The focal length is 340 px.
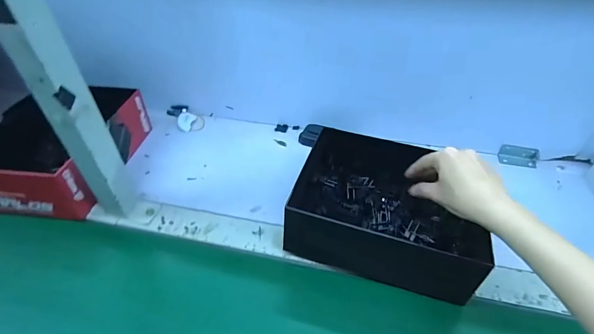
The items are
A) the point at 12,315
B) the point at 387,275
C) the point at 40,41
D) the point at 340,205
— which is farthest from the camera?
the point at 12,315

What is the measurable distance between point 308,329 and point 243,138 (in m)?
0.366

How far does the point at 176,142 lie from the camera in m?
0.642

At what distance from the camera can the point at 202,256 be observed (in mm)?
488

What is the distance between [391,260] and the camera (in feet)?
1.350

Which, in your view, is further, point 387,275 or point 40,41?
point 387,275

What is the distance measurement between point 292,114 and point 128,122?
0.985 feet

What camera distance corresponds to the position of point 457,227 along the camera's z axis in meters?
0.416

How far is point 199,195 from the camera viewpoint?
53.7 cm

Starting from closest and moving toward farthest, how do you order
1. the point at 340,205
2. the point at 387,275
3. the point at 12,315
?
1. the point at 387,275
2. the point at 340,205
3. the point at 12,315

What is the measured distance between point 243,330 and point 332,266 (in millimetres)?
141

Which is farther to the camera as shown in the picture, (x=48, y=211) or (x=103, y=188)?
(x=48, y=211)

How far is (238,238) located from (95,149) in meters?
0.214

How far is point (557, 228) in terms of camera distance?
0.509 metres

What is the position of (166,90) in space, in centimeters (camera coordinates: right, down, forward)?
(-25.2, -14.9, 65.3)

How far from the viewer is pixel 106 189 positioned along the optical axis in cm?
44.8

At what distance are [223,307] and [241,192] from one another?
0.173 m

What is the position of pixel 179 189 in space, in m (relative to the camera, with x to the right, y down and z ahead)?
(-0.191, 0.036, 0.546)

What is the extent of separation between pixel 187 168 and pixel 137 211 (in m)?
0.114

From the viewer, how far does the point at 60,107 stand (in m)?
0.366

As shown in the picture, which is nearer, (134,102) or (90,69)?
(90,69)

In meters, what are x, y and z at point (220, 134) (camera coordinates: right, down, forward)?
(-0.151, -0.064, 0.668)

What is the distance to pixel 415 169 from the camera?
16.46 inches
